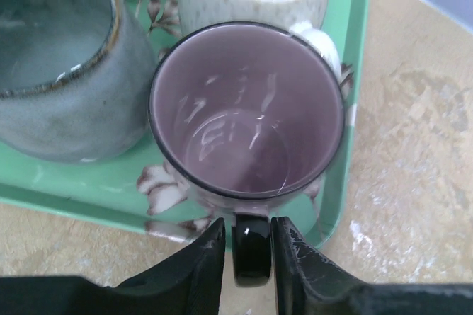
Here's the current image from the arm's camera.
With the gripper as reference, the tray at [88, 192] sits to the left.
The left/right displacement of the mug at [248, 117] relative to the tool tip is 0.4 cm to the left.
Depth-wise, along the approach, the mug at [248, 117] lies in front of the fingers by 5.2 cm.
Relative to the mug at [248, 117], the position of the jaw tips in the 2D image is lower.
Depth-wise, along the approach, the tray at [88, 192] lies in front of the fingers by 3.9 cm.
